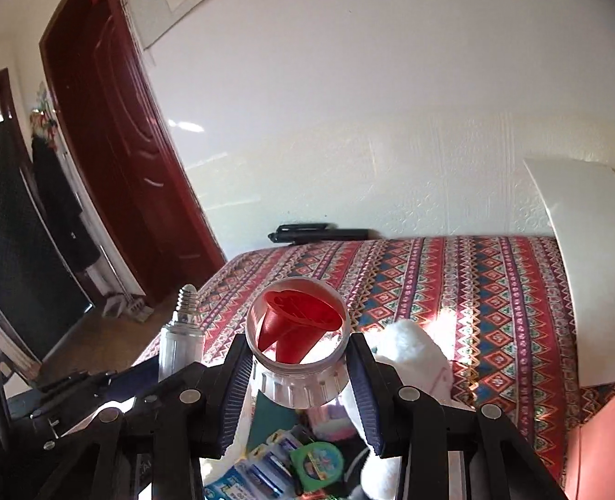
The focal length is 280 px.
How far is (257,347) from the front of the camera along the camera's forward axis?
0.361ft

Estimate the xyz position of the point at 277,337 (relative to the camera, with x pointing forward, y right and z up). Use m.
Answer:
(0.117, -0.013, -0.037)

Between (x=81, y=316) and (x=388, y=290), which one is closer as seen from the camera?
(x=388, y=290)

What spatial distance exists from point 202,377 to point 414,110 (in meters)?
0.699

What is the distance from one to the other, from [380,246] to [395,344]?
479 mm

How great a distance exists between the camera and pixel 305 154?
77.1cm

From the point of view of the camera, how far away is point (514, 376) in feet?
0.947

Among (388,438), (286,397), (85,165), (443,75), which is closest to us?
(388,438)

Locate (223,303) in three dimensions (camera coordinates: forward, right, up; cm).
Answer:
(68.2, -21.3, -13.2)

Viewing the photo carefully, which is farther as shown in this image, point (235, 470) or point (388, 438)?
point (235, 470)

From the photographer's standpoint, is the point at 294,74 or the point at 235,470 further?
the point at 294,74

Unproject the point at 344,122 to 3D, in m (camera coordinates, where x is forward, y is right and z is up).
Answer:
(0.678, 0.096, 0.332)

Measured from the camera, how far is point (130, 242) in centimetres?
174.6

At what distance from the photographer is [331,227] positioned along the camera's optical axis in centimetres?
86.9

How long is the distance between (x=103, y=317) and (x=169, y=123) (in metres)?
2.010

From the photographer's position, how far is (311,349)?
11.7 cm

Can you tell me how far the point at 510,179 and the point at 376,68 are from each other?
429mm

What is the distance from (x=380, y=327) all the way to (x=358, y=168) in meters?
0.443

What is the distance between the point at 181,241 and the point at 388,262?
59.52 inches

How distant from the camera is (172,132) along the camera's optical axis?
899 millimetres

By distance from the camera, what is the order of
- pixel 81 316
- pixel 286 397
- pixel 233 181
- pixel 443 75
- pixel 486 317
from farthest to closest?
1. pixel 81 316
2. pixel 233 181
3. pixel 443 75
4. pixel 486 317
5. pixel 286 397

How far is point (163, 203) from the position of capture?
5.262 ft

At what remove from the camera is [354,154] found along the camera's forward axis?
2.350 ft
